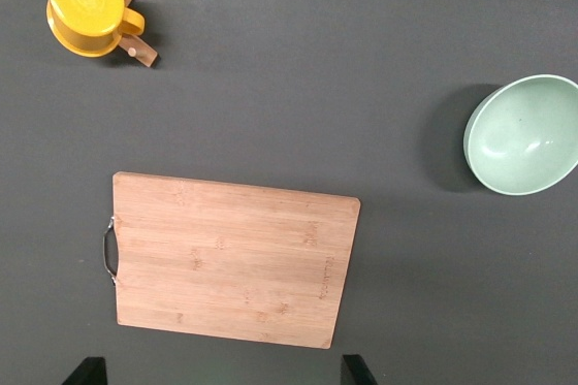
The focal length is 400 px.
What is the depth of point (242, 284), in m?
0.578
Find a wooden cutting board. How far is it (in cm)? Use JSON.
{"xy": [223, 259], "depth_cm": 56.5}
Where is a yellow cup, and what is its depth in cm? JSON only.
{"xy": [88, 14], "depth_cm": 37.9}
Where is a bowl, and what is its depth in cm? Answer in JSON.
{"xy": [521, 132], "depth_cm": 48.7}
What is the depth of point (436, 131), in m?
0.503
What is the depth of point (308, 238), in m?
0.547
